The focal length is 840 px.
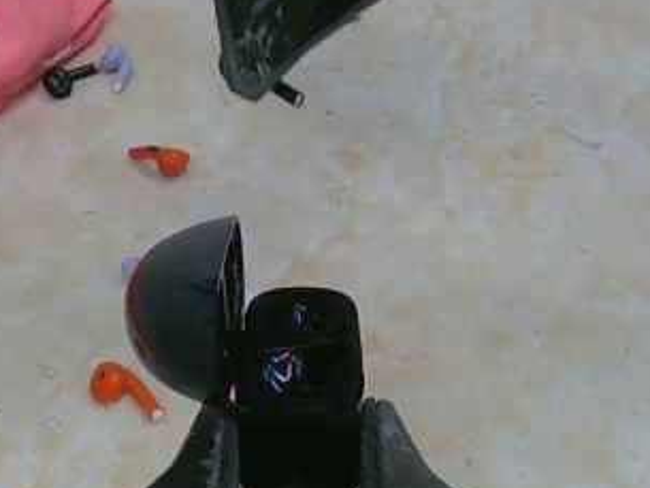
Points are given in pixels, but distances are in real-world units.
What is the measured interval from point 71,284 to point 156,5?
0.225m

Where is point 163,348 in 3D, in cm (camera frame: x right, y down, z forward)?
(-2.5, 1.6, 12.5)

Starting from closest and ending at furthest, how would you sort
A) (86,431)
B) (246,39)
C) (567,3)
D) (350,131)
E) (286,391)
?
(286,391) → (246,39) → (86,431) → (350,131) → (567,3)

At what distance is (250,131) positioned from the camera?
1.412 ft

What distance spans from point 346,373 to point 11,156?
1.114ft

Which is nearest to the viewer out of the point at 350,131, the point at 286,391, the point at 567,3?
the point at 286,391

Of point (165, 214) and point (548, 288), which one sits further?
point (165, 214)

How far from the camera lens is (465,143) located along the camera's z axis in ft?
1.373

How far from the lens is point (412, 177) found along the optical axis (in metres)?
0.402

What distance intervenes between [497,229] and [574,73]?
0.416 feet

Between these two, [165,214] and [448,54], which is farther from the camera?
[448,54]

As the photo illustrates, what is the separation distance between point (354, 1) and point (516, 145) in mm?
178

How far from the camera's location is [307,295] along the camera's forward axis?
0.146m

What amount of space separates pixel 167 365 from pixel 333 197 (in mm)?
273

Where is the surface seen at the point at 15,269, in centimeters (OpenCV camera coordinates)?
(-13.8, 1.2, 36.9)

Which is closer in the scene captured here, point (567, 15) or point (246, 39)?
point (246, 39)

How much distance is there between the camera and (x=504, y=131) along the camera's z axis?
1.392ft

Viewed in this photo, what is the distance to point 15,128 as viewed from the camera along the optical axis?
1.437ft

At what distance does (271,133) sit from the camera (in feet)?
1.406

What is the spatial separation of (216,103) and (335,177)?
8.7 cm

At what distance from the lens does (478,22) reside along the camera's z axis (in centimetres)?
49.2

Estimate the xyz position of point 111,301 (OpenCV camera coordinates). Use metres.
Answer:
(-0.092, 0.025, 0.354)

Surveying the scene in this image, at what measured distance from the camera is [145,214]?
1.283 ft
